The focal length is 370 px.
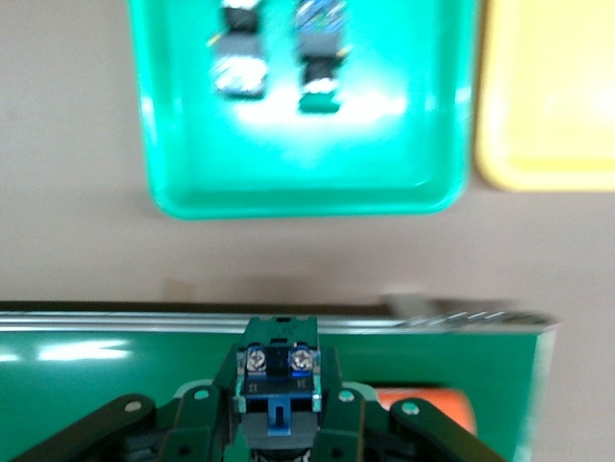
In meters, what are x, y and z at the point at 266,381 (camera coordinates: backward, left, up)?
(-0.131, 0.015, -0.053)

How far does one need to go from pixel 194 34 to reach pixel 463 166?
0.238 meters

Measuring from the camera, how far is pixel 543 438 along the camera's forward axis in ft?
1.239

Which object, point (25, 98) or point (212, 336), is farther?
point (25, 98)

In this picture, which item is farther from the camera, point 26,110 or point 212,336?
point 26,110

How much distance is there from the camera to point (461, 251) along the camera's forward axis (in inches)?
13.13

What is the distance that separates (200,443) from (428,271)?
282 mm

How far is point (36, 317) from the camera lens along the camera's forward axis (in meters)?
0.287

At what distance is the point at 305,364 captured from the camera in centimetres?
13.1

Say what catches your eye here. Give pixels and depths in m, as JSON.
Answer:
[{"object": "orange cylinder", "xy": [452, 403], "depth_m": 0.281}]

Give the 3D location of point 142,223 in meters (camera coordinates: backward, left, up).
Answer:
(-0.326, 0.147, 0.008)

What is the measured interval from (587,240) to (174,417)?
0.368m

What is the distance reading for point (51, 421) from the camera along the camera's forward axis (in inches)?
11.32

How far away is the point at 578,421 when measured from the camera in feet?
1.225

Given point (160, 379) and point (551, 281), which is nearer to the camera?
point (160, 379)

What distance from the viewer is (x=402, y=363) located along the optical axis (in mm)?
279

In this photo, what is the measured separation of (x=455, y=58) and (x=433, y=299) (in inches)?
8.04

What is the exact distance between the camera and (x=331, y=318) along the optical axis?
29.3cm
